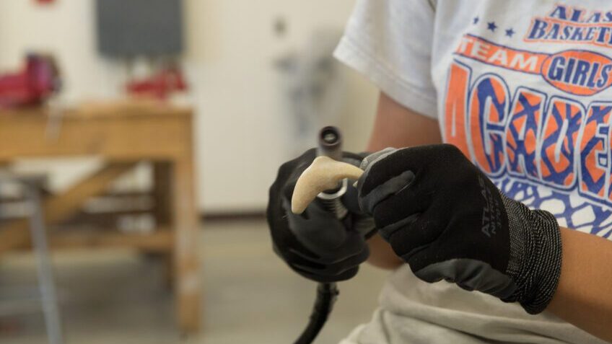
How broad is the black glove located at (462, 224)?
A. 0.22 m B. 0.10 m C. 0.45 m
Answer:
B
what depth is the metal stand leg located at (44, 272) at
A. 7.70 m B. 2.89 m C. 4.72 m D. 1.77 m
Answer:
B
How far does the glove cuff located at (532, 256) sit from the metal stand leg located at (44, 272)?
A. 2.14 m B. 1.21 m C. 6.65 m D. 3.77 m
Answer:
A
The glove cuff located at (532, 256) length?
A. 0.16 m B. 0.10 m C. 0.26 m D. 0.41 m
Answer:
B
